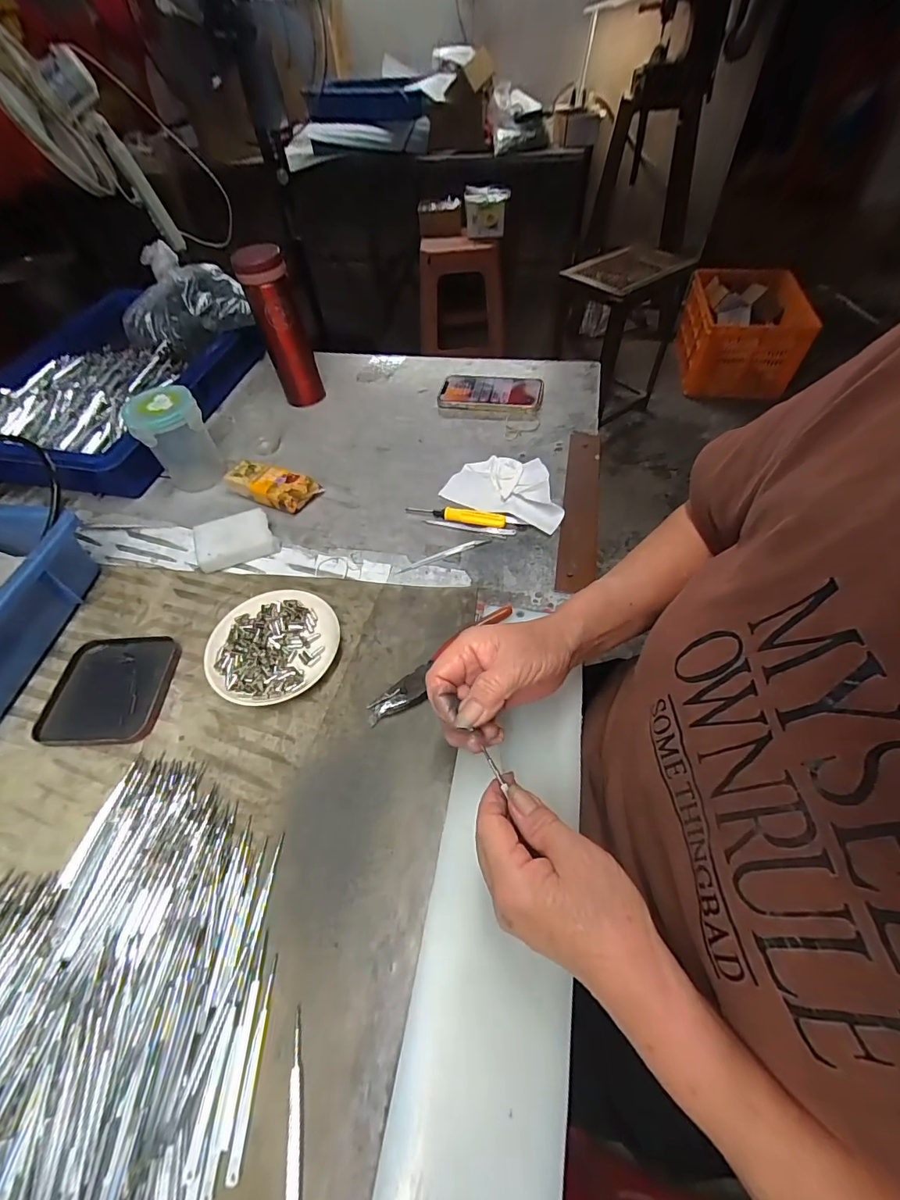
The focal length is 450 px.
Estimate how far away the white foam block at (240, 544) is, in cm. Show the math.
Edge pixels: (194, 552), (271, 530)
Physical span across the view ≈ 9.1 cm
Span in pixels = √((271 - 194)² + (552 - 530)²) = 80 px
Distance from the camera = focal length · physical span / span in pixels = 450 · 9.1 / 80 = 51.2 cm
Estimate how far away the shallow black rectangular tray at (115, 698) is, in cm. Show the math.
Edge pixels: (32, 738), (178, 644)
Physical span across the view ≈ 16.1 cm
Span in pixels = √((178 - 32)² + (738 - 644)²) = 174 px
Distance from the camera = focal length · physical span / span in pixels = 450 · 16.1 / 174 = 41.6 cm
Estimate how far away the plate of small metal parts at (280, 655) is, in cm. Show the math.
Edge pixels: (204, 648), (339, 648)
Physical span across the view ≈ 12.7 cm
Span in pixels = 339 - 204 = 135 px
Distance from the camera = focal length · physical span / span in pixels = 450 · 12.7 / 135 = 42.3 cm
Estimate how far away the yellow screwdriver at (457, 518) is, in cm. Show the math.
Edge pixels: (407, 508), (508, 522)
Physical span across the view ≈ 11.6 cm
Span in pixels = √((508 - 407)² + (522 - 508)²) = 102 px
Distance from the camera = focal length · physical span / span in pixels = 450 · 11.6 / 102 = 51.2 cm
